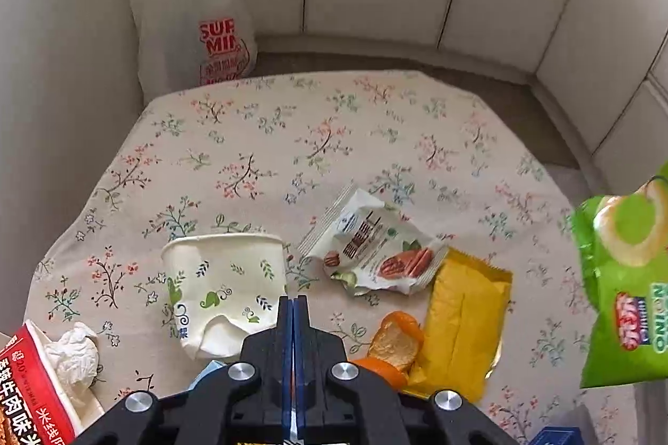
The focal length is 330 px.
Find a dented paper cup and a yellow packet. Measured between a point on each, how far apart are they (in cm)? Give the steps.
Dented paper cup: pixel (226, 282), depth ~ 21.2 cm
Yellow packet: pixel (462, 330), depth ~ 21.1 cm
Offset in the image plane ~ 17.4 cm
Depth offset = 21.2 - 21.1 = 0.1 cm
Straight-line distance = sqrt(offset in the image plane**2 + depth offset**2) = sqrt(17.4**2 + 0.1**2) = 17.4 cm
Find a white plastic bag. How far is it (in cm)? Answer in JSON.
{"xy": [194, 23], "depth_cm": 55.8}
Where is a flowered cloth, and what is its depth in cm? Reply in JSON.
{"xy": [247, 154], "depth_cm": 31.4}
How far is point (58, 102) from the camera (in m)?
0.394
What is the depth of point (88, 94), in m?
0.473
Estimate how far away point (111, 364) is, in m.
0.205
